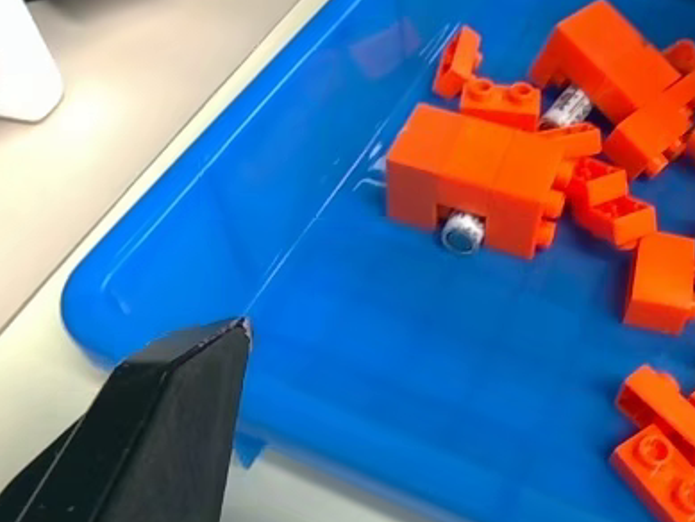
Guess how far pixel (694, 177) is from the lens. -> 250 mm.
From where this photo was taken, how far away is pixel (190, 133)? -> 292 mm.
What distance separates pixel (20, 72) from the camera? -> 286 mm.
how far away is pixel (590, 238) from the camera in this shot -> 236 mm.
Tell me the distance from the viewpoint to pixel (631, 406). -> 191 mm.
How far away does pixel (83, 285) sit from the point where this was shot? -> 170 mm.
Find the depth of pixel (113, 279). -> 173 mm.
